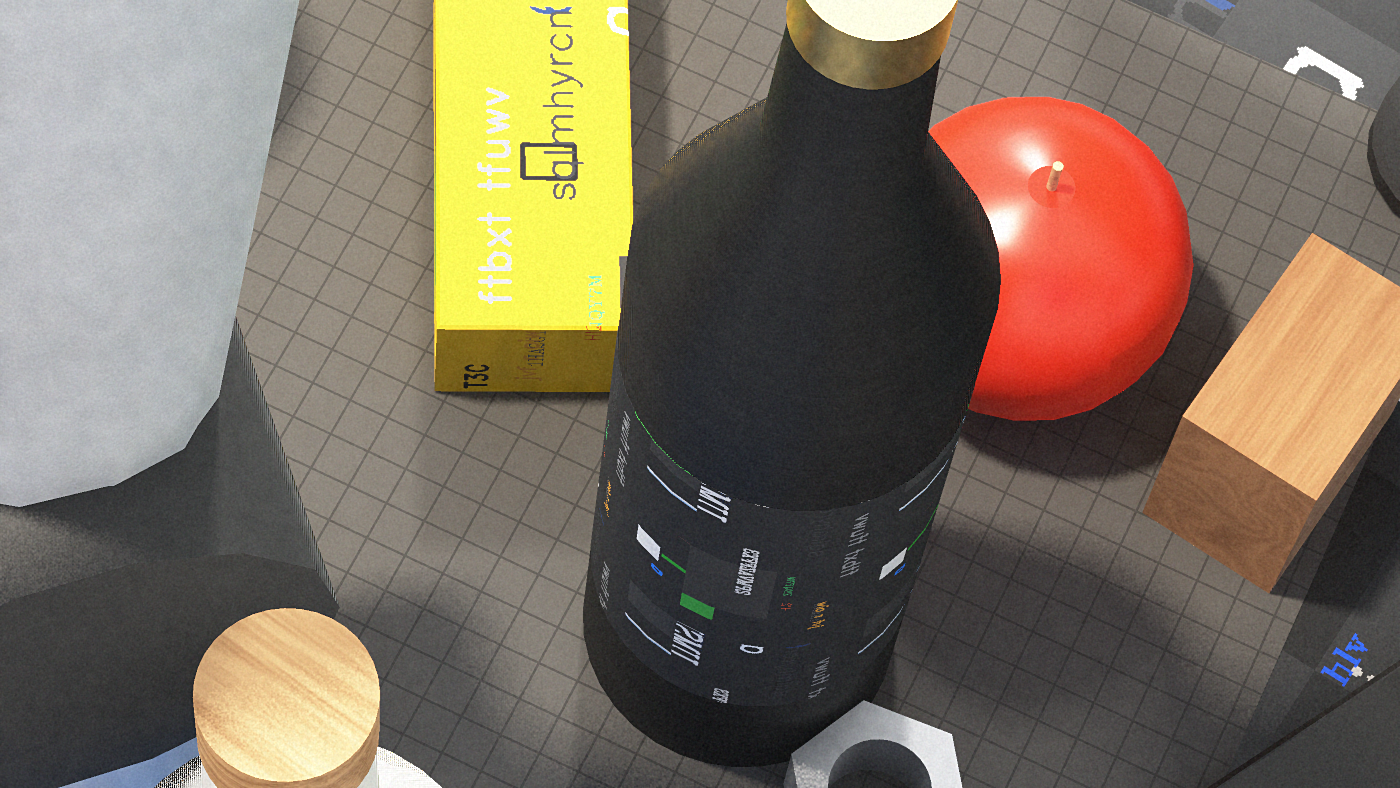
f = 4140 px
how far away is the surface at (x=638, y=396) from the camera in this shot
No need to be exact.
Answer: about 853 mm
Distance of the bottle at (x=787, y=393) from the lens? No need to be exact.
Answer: about 815 mm
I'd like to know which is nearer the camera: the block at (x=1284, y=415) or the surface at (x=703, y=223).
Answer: the surface at (x=703, y=223)
